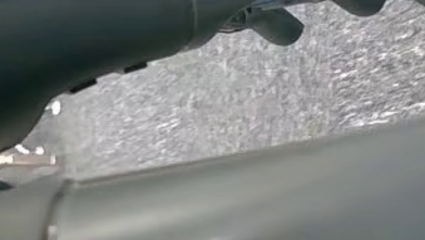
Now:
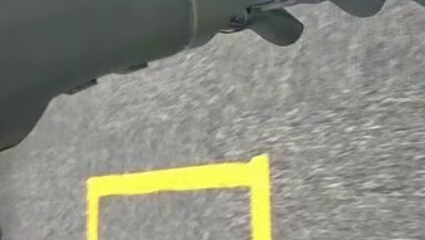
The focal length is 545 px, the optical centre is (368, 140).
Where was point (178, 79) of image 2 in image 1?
[222, 128]
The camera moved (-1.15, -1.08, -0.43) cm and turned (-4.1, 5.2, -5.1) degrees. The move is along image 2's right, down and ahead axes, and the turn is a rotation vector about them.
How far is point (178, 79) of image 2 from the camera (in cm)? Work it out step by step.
Same point in image 1: (222, 128)
Lens distortion: small
With the camera's turn undone = (222, 128) rotated by (4.1, -5.2, 5.1) degrees = (170, 72)
Shift in x = 170 − 178 = -8 px, too small to triangulate
Estimated depth ≈ 95.7 cm
